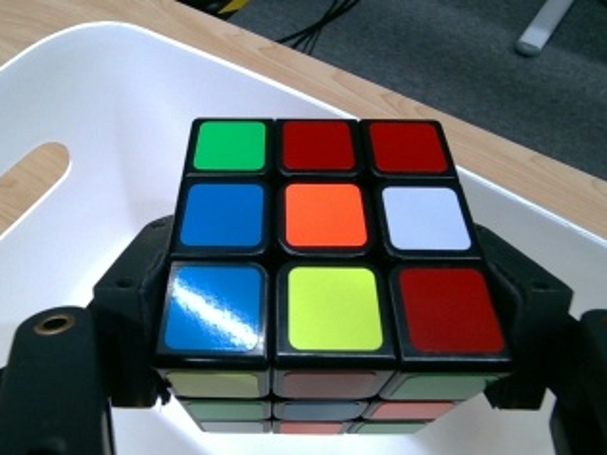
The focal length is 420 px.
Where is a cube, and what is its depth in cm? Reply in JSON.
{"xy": [333, 246], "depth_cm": 8.3}
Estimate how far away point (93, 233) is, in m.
0.250
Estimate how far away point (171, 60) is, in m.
0.172
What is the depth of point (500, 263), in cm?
8.0
